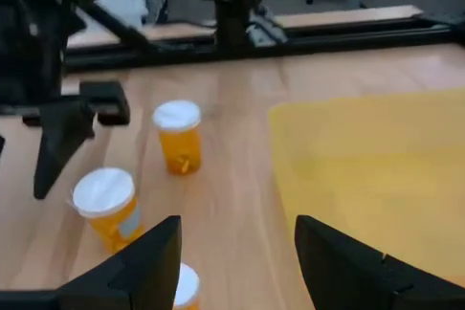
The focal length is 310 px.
- How wide must the gripper open to fit around the cap at pixel (103, 192)? Measure in mm. Tell me briefly.
- Roughly 45 millimeters.
- how far is it the yellow tray at pixel (392, 163) to the cap at pixel (103, 192)
Measure in mm. Tell me briefly.
- Looks like 286 millimeters.
- Is the yellow tray or the cap at pixel (103, 192) the nearer one? Tell me briefly.
- Looks like the cap.
